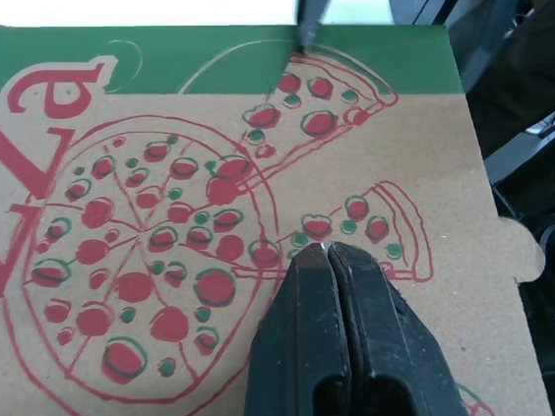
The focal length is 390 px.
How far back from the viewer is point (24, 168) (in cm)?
13.1

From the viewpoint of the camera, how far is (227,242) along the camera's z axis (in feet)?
0.362

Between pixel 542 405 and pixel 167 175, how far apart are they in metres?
0.115

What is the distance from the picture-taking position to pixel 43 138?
138 mm

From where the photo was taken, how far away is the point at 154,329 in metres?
0.097

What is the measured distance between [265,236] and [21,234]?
72mm

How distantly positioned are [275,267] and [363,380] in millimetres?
51

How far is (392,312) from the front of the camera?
0.217 feet

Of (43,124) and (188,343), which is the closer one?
(188,343)

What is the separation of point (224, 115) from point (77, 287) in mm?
71

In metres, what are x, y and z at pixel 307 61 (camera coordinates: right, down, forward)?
(0.011, -0.054, 0.145)

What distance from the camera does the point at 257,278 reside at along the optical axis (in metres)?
0.104

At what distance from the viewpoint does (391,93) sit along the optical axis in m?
0.134

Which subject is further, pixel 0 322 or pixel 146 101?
pixel 146 101

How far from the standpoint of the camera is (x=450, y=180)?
4.47 inches

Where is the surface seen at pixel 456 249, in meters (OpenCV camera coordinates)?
(0.047, 0.011, 0.101)

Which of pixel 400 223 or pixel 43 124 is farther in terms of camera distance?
pixel 43 124

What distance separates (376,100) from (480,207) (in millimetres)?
50

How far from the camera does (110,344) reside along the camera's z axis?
0.096 meters

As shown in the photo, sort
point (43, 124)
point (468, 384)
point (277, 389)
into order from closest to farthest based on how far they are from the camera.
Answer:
point (277, 389), point (468, 384), point (43, 124)

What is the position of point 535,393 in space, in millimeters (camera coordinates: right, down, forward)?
(56, 40, 80)

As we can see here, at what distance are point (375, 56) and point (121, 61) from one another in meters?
0.097

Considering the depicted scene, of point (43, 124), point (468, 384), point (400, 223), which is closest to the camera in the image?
point (468, 384)
